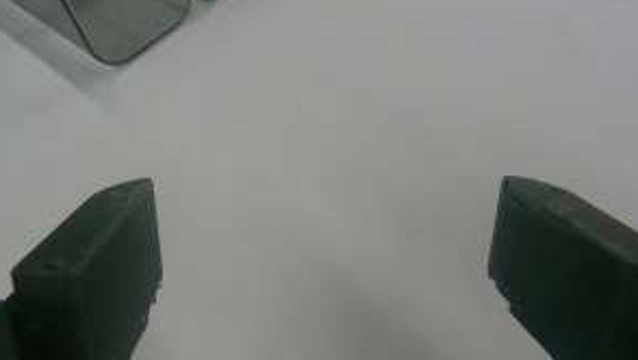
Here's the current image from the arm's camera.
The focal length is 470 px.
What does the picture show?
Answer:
It shows my two dark gripper fingers held apart over a plain pale surface, with part of a see-through, greyish container-like object at the top left.
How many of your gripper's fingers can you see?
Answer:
I can see two gripper fingers.
Looking at this photo, what's the depth of pixel 389,285? In metres, please. Round it.
Answer:
It's about 0.16 meters away.
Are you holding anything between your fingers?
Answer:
No, there's nothing between my fingers.
How far from the camera would you say the spot located at 126,3 is? In metres, please. Round it.
Answer:
Depth: 0.21 meters.
Which one is less deep in the scene, pixel 166,22 or pixel 18,354?
Answer:
Pixel 18,354 is nearer the lens.
